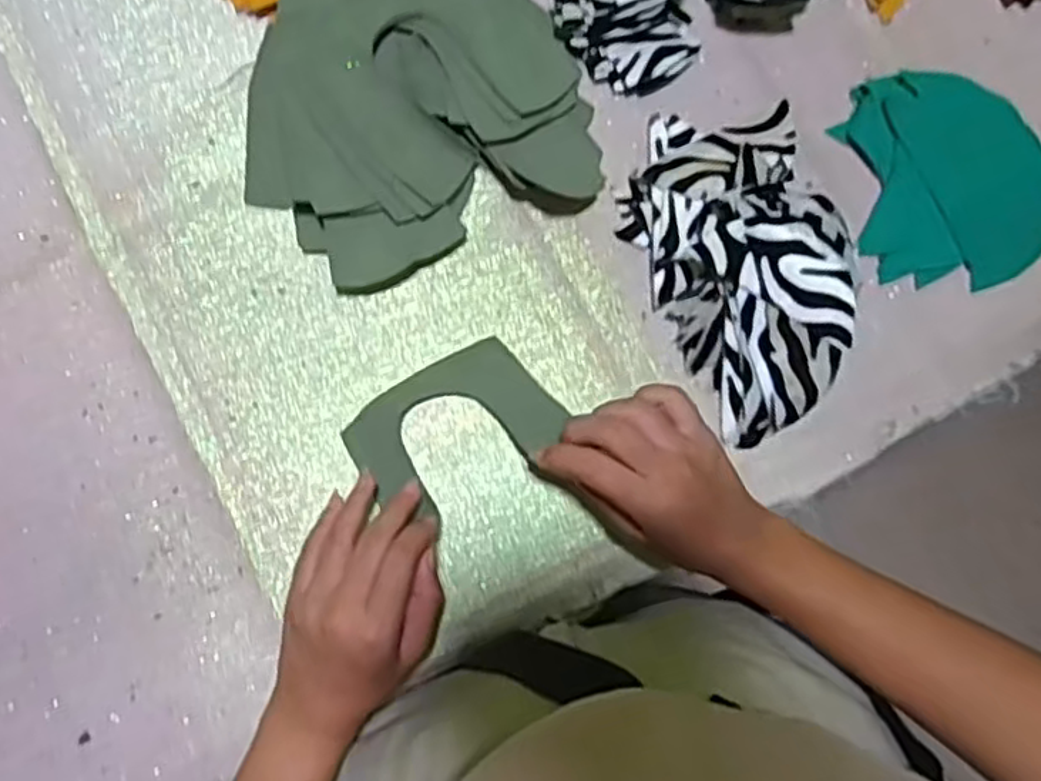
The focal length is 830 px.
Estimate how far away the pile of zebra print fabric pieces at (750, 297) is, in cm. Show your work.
Endpoints: (656, 116), (801, 420)
Physical span ≈ 20.5 cm
Span in the image = √((801 - 656)² + (420 - 116)²) = 337 px
Distance from the camera = focal length · physical span / span in the image = 830 · 20.5 / 337 = 50.5 cm
